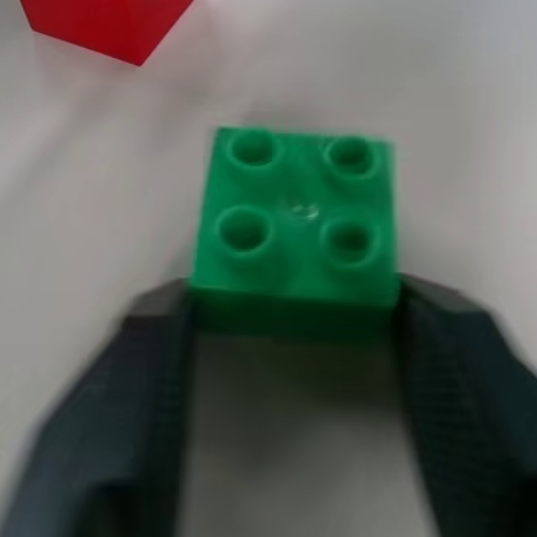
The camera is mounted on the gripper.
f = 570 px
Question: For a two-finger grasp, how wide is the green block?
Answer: ~3.0 centimeters

